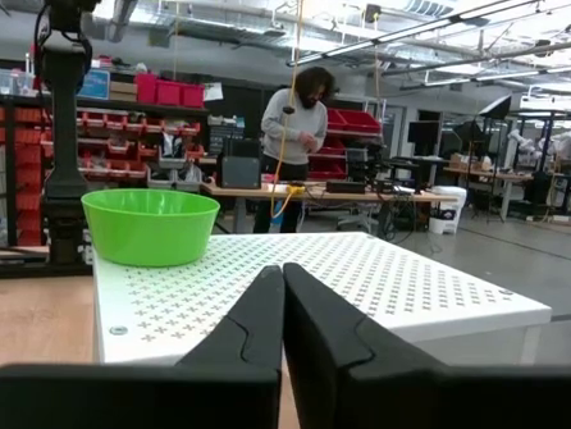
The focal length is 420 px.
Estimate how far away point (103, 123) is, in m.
2.24
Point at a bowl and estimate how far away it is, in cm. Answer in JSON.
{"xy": [149, 224], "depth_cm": 31.3}
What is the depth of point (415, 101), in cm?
534.3
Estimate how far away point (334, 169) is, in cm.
464.5
